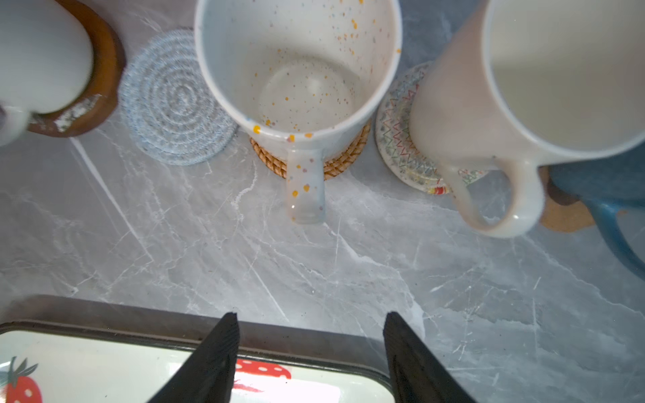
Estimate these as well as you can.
> How deep is the plain white cup at (505, 119) relative to the fingertips, in the gripper's pointing direction?
A) 263 mm B) 60 mm C) 126 mm D) 29 mm
D) 29 mm
> how far ahead along the gripper direction is the grey coaster at (182, 128)
A) 134 mm B) 75 mm C) 241 mm
A) 134 mm
> If the end effector should aim straight at the grey coaster at (182, 128), what in-plane move is needed?
A) right by 109 mm, up by 49 mm B) right by 109 mm, down by 49 mm C) left by 109 mm, up by 49 mm D) left by 109 mm, down by 49 mm
C) left by 109 mm, up by 49 mm
> Lateral offset, tool tip to the plain white cup at (505, 119)?
A) left by 76 mm B) right by 76 mm
B) right by 76 mm
